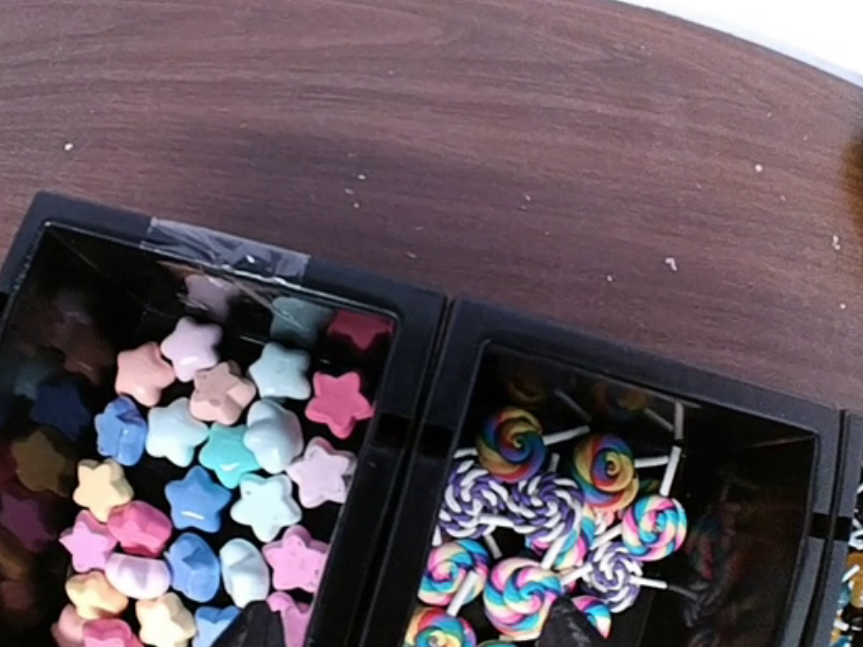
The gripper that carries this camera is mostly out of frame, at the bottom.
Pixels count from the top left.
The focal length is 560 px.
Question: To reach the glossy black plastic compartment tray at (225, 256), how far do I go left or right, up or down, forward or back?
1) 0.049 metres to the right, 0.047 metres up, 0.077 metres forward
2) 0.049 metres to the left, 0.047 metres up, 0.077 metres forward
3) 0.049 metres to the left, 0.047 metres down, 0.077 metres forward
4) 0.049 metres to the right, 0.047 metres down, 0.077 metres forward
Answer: 2

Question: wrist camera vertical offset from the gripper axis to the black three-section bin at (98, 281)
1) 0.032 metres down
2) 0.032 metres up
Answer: 2

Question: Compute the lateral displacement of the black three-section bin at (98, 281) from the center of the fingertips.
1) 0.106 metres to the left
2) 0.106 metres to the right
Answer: 1

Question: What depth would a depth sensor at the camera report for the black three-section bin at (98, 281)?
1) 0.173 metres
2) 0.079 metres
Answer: 1

